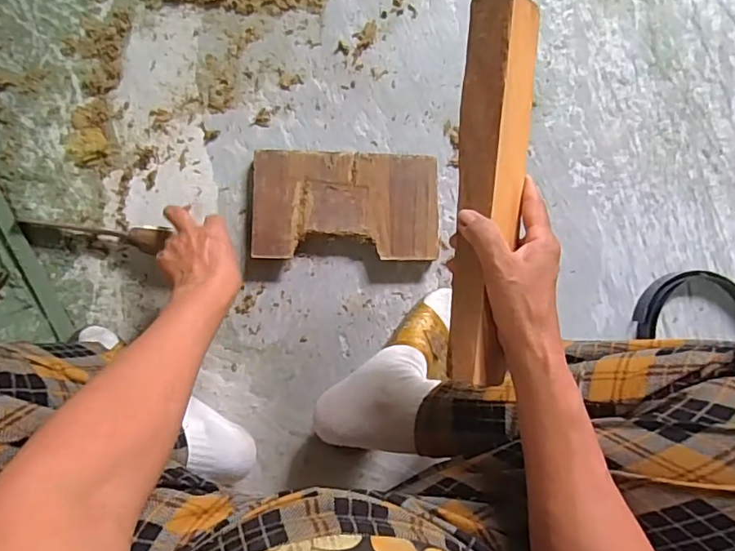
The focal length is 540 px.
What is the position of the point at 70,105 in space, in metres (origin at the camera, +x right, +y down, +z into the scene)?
(-0.330, -0.188, 0.578)

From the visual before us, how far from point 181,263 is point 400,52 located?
37.3cm

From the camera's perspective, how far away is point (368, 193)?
62.4cm

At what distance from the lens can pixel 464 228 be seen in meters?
0.41

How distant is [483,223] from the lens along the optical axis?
39.8 centimetres

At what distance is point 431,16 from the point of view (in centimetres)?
66.2

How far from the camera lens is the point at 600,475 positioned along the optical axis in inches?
14.39

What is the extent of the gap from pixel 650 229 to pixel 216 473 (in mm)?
591

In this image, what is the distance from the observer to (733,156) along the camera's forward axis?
0.72 metres

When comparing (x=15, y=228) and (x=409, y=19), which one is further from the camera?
(x=409, y=19)

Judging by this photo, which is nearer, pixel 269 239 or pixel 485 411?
pixel 485 411

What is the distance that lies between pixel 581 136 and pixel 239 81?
1.410ft

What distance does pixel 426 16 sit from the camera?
25.99 inches

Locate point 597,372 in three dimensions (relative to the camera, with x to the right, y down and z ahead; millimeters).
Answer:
(179, 75, 440)

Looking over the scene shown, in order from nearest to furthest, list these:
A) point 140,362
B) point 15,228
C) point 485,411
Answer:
point 140,362
point 485,411
point 15,228

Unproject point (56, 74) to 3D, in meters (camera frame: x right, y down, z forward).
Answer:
(-0.344, -0.223, 0.574)

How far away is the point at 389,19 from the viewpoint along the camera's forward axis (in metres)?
0.65

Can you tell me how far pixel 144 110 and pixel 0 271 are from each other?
230mm

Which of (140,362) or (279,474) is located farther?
(279,474)

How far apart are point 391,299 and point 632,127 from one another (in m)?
0.39

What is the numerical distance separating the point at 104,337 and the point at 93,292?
5.5 centimetres

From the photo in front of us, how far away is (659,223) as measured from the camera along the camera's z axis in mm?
710

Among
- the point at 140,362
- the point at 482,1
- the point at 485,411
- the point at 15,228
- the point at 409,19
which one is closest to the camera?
the point at 140,362
